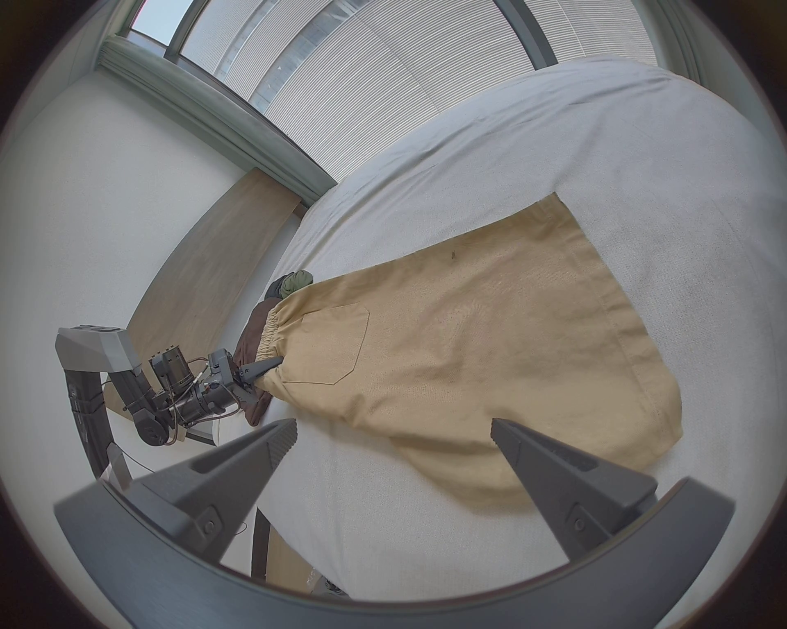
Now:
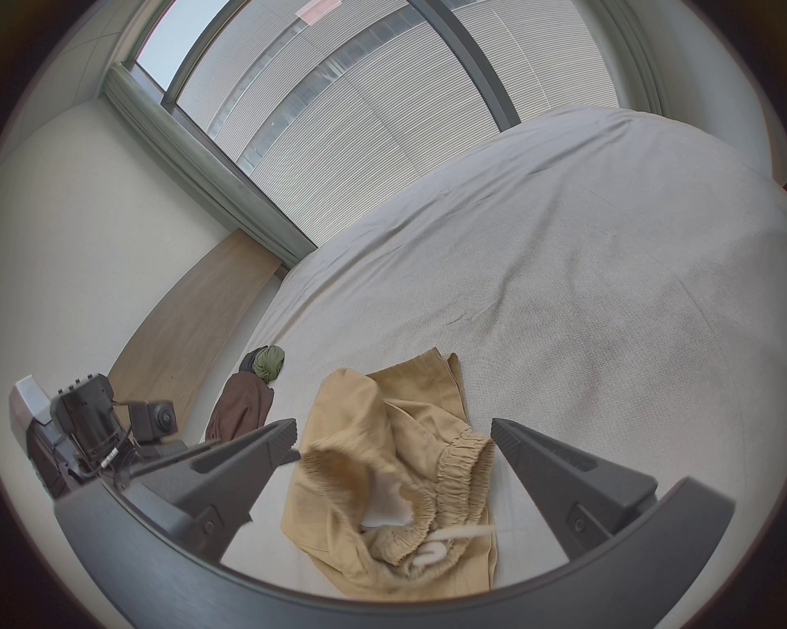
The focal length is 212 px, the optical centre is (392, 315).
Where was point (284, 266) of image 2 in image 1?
[304, 203]
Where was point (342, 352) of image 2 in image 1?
[379, 261]
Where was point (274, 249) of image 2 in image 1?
[293, 186]
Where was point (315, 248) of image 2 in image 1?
[336, 184]
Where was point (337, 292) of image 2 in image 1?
[368, 213]
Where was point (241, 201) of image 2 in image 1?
[257, 139]
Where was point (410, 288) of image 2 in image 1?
[452, 196]
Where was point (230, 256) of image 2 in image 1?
[247, 196]
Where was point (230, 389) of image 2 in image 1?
[256, 316]
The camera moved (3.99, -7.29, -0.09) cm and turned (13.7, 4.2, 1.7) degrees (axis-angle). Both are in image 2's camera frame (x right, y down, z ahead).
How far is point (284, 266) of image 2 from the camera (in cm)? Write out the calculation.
Same point in image 1: (304, 203)
Lens distortion: too large to triangulate
Depth ≈ 138.3 cm
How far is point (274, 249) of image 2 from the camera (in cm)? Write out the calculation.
Same point in image 1: (293, 186)
Lens distortion: too large to triangulate
Depth ≈ 127.7 cm
